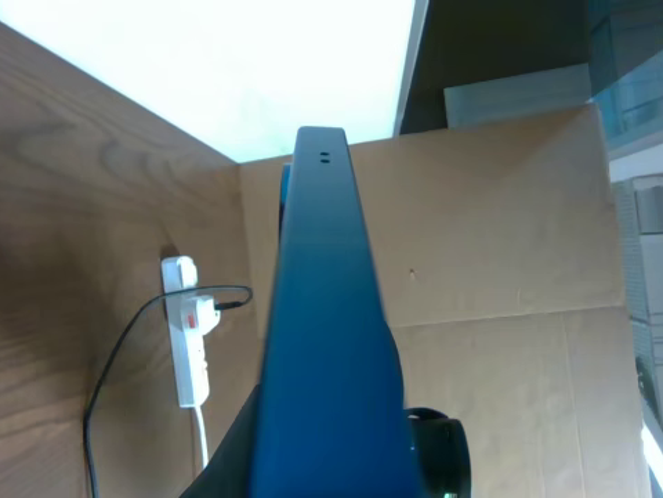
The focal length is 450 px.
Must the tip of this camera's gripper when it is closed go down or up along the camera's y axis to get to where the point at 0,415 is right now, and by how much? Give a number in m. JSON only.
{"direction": "down", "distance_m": 0.089}

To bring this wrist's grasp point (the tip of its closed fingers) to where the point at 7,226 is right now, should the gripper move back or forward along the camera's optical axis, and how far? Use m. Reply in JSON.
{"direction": "forward", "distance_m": 0.244}

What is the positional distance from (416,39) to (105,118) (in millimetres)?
379

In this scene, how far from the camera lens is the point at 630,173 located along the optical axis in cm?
309.4

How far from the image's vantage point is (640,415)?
919 mm

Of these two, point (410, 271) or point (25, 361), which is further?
point (410, 271)

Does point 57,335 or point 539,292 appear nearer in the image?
point 57,335

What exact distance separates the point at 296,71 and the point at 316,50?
5.5 cm

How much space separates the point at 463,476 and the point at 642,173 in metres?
3.490

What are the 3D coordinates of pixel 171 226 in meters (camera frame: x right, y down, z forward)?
(-0.234, -0.033, 0.645)

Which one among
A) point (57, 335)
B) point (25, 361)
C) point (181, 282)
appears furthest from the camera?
point (181, 282)

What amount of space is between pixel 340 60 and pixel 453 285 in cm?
55.9

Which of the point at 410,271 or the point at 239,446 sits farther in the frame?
the point at 410,271

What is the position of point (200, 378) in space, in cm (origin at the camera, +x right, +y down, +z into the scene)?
(-18.4, 18.2, 62.2)

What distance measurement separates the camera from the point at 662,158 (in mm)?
2758

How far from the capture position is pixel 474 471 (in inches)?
37.89

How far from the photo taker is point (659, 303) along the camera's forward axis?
10.139 ft

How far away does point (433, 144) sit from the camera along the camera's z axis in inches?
37.61

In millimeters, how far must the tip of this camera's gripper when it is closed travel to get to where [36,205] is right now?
382

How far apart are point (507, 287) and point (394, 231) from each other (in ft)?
0.841

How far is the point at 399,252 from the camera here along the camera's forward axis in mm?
972

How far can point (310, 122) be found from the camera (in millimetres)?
805

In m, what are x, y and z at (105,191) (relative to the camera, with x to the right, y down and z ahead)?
(-0.251, -0.064, 0.484)

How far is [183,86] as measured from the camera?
564 millimetres

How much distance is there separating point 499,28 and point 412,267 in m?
0.509

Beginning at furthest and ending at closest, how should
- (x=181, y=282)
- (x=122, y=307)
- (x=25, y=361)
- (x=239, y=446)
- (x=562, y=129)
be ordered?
(x=562, y=129) > (x=181, y=282) > (x=122, y=307) > (x=25, y=361) > (x=239, y=446)

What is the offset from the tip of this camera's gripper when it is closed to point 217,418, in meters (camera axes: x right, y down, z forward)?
(-0.181, 0.244, 0.630)
